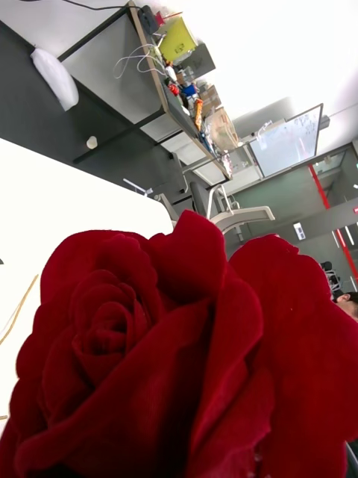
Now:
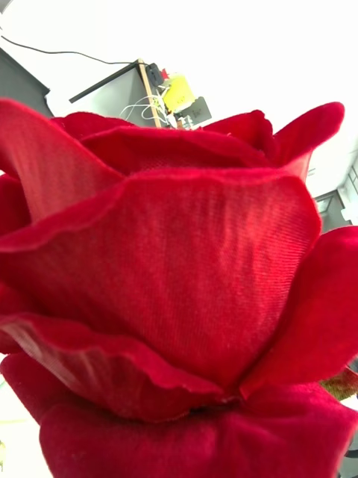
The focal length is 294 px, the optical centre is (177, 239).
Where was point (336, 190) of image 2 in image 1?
[351, 143]
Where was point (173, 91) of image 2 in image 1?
[170, 38]
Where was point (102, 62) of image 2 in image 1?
[89, 8]
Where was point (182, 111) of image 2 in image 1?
[182, 62]
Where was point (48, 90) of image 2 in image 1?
[33, 48]
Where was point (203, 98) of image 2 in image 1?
[205, 46]
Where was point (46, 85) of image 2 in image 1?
[30, 41]
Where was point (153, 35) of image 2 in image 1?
out of view
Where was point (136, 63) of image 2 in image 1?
[127, 6]
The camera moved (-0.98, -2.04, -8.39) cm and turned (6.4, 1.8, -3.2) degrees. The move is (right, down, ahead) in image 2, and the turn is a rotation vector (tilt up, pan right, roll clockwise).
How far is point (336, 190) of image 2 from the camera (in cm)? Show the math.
Same point in image 1: (351, 143)
Lens distortion: small
With the camera's turn undone = (351, 143) rotated by (-6.4, -1.8, 3.2) degrees = (338, 189)
Parallax in x = 338 − 336 = 2 px, too small to triangulate
Depth by eye ≈ 483.3 cm
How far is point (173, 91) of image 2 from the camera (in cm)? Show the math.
Same point in image 1: (170, 38)
Lens distortion: small
With the camera's turn undone = (170, 38) rotated by (-6.4, -1.8, 3.2) degrees = (171, 83)
Parallax in y = 83 − 91 = -8 px, too small to triangulate
Depth by eye ≈ 212.1 cm
